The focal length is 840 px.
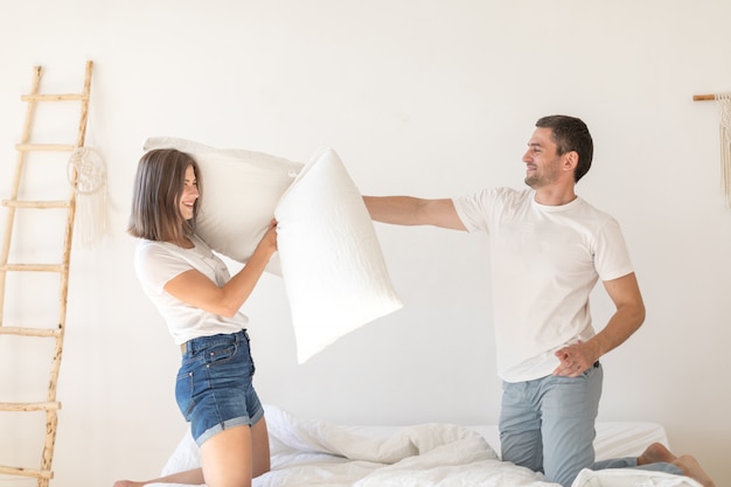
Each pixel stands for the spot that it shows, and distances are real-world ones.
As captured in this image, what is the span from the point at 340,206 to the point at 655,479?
1.22 m

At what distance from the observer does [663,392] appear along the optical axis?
3.66 metres

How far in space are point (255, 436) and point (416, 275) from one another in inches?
47.6

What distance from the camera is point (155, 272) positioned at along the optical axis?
8.47 ft

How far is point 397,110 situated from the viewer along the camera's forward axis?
3.77m

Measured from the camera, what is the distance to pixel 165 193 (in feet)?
8.57

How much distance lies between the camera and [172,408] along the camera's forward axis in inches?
158

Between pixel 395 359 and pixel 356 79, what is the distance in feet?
4.21

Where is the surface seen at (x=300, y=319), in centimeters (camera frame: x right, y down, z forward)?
(-20, 24, 263)

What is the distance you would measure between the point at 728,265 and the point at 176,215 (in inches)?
92.6

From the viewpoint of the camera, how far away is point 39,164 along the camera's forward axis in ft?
13.3

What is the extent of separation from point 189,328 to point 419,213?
994 mm

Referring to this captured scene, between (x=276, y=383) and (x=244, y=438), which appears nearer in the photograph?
(x=244, y=438)

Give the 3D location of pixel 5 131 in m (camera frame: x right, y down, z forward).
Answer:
(-1.75, -0.54, 4.08)

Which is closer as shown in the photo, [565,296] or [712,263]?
[565,296]

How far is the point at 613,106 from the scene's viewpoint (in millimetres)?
3621

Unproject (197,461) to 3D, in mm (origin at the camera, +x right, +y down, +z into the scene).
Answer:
(-619, 807, 3102)

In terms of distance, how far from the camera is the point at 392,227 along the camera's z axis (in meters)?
3.80

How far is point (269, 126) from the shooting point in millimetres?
3885

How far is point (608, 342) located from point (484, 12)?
1.67 meters
